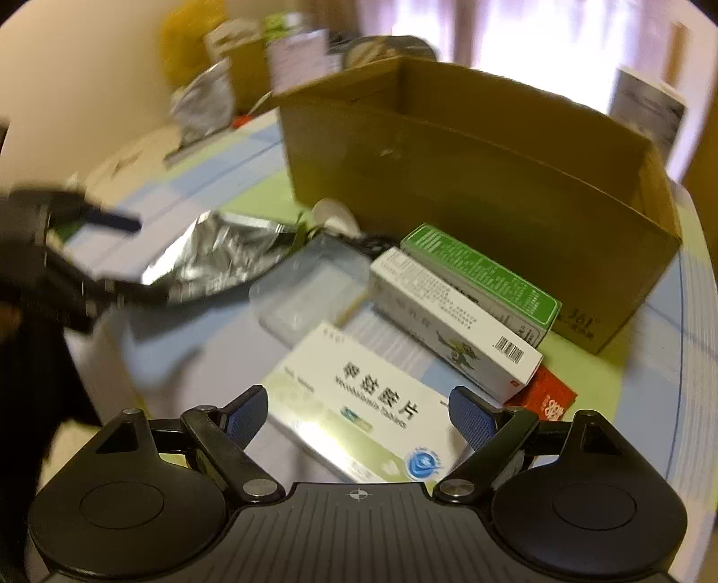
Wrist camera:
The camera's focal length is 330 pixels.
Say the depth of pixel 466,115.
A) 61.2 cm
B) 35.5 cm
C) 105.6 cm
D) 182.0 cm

B) 35.5 cm

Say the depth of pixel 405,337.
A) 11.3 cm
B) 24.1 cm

B) 24.1 cm

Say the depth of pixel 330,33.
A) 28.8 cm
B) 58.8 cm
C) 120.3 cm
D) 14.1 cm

C) 120.3 cm

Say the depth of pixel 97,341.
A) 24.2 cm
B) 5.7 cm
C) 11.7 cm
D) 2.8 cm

A) 24.2 cm

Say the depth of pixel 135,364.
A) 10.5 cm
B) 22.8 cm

B) 22.8 cm

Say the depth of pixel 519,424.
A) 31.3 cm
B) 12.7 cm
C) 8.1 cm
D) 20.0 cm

C) 8.1 cm

